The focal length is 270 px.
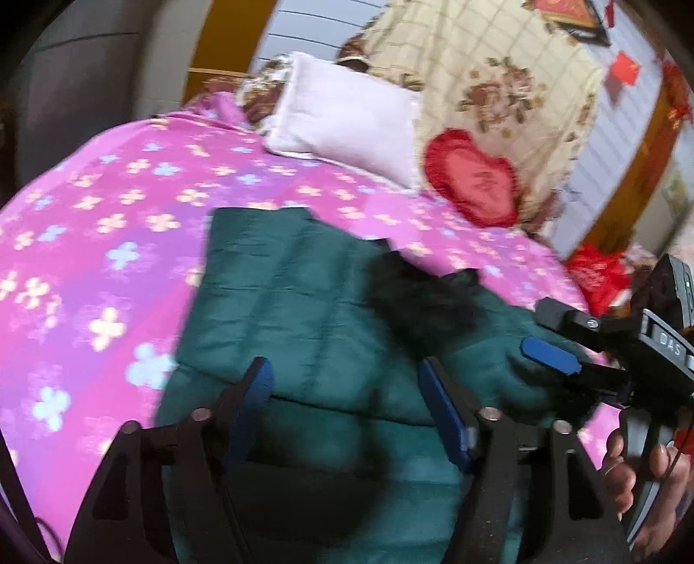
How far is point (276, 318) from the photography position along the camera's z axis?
0.163 m

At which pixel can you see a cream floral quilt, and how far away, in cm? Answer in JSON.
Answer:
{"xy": [499, 87], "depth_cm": 60.3}

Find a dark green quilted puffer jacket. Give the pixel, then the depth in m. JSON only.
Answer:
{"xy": [286, 295], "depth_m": 0.175}

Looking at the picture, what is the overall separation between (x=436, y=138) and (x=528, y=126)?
0.386 metres

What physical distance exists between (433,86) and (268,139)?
588 millimetres

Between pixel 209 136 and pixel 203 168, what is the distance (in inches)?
6.66

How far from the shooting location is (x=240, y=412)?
0.077 meters

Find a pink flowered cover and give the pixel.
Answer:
(109, 226)

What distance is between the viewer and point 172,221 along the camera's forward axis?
0.837 ft

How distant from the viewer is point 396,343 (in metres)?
0.185

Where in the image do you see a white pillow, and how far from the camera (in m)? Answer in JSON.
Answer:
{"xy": [347, 122], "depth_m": 0.545}

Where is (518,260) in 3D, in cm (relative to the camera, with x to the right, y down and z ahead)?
(50.2, -9.0, 66.8)

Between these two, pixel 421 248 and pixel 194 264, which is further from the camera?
pixel 421 248

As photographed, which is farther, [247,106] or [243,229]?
[247,106]

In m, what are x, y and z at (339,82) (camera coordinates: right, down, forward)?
(-0.021, -0.543, 0.540)

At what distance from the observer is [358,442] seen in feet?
0.484

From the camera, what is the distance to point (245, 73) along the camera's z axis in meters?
0.731

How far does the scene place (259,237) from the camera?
201 millimetres

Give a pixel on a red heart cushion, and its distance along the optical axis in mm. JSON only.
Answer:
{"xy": [473, 182], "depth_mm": 791}

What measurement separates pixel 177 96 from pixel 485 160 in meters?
1.371

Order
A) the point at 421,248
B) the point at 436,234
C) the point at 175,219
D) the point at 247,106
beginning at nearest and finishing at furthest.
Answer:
the point at 175,219, the point at 421,248, the point at 436,234, the point at 247,106

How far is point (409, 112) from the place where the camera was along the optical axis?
2.137 feet
